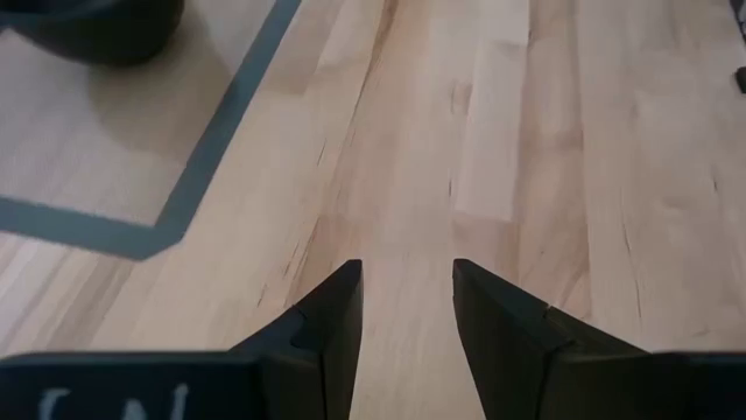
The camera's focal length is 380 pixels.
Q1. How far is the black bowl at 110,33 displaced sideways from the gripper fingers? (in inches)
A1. 8.3 left

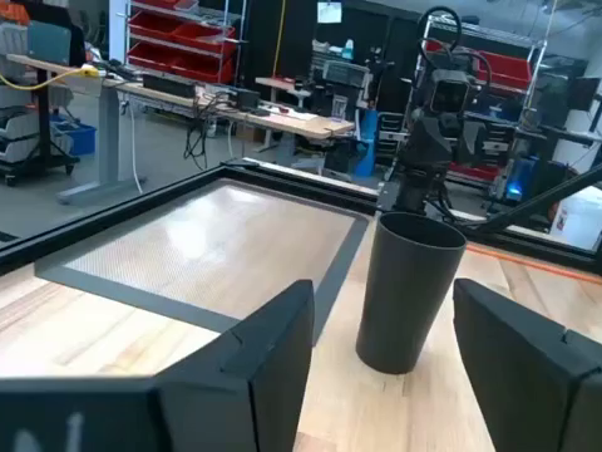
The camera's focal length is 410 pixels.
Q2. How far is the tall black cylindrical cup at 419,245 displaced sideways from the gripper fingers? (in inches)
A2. 1.6 right

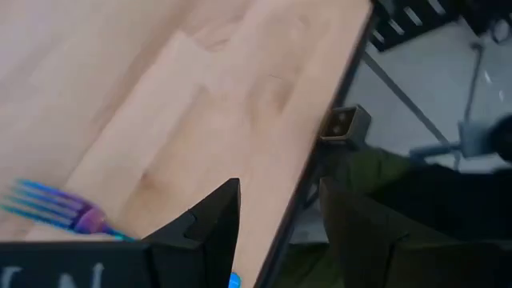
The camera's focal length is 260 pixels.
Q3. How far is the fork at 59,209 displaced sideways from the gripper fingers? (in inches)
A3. 6.3 left

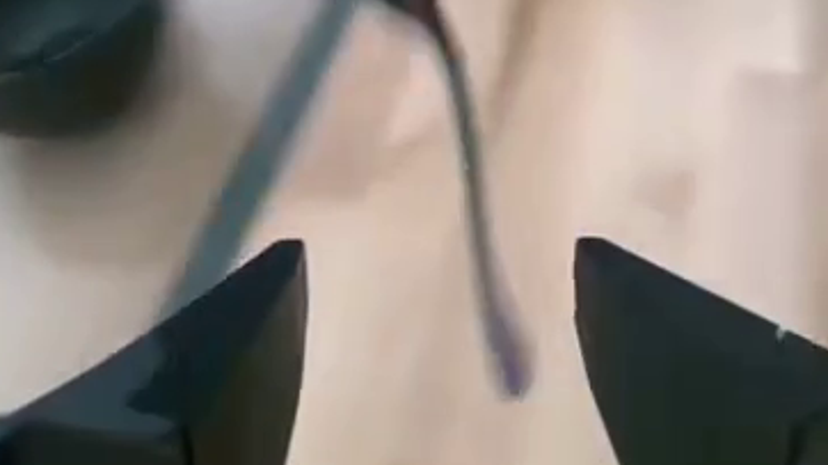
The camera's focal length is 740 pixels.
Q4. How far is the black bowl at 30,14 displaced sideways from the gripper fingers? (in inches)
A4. 8.2 left

